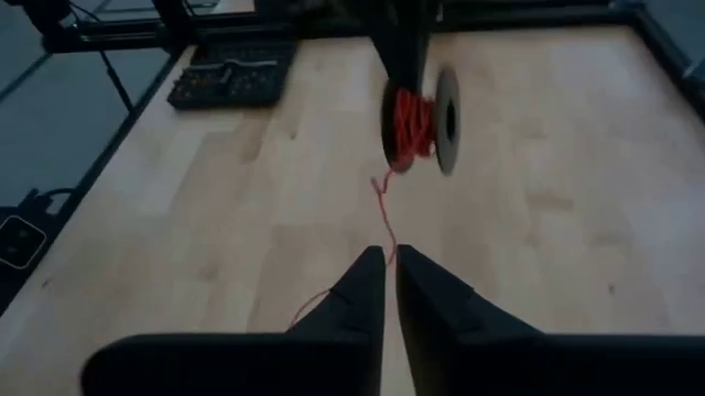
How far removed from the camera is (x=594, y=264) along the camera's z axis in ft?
1.034

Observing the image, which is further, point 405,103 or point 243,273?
point 243,273

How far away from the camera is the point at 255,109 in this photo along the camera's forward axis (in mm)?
499

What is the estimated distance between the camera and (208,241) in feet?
1.215

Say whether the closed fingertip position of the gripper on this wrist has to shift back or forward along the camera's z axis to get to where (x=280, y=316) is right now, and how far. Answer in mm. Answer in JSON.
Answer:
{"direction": "forward", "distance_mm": 206}

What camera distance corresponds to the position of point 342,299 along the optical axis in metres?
0.070

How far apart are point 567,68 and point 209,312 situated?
537 mm

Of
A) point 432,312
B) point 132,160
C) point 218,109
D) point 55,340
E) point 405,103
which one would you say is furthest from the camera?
point 218,109

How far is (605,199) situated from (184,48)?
0.670 meters

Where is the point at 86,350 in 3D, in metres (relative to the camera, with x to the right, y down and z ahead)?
(-0.237, 0.133, 0.312)

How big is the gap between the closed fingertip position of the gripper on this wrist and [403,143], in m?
0.125

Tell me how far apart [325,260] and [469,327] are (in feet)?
0.954

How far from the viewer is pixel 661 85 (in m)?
0.449

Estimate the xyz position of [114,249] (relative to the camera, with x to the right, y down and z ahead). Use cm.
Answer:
(-25.6, 5.3, 37.6)

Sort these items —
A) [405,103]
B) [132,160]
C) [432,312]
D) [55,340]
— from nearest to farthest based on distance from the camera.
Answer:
1. [432,312]
2. [405,103]
3. [55,340]
4. [132,160]

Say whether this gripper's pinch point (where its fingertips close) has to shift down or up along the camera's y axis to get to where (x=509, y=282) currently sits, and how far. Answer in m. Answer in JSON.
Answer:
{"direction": "down", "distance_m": 0.054}

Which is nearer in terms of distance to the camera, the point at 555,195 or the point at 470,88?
the point at 555,195

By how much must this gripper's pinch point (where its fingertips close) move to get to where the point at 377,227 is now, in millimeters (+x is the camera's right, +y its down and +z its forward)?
(11, 9, 253)

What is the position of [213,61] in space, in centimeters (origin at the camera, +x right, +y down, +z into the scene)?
(-22.2, -21.6, 55.4)

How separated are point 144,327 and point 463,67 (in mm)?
500

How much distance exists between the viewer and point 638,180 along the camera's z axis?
1.196 ft

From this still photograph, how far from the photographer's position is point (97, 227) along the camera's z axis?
0.397 metres

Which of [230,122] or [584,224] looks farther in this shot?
[230,122]

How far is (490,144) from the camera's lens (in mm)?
416

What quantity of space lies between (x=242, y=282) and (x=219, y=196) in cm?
11.8

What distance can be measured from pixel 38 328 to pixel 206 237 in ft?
0.546

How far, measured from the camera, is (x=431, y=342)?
0.242ft
